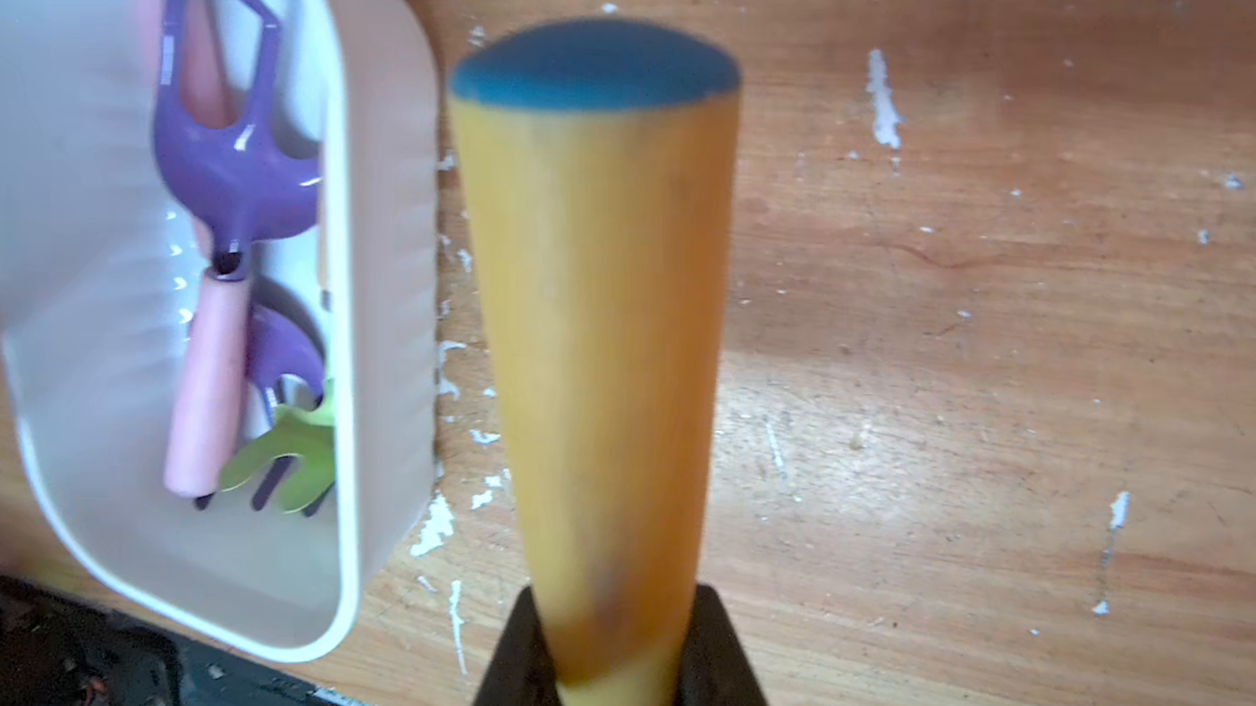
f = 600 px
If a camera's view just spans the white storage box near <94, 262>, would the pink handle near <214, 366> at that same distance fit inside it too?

yes

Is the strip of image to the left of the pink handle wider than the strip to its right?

no

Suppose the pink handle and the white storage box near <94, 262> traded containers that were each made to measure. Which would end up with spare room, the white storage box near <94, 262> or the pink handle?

the pink handle

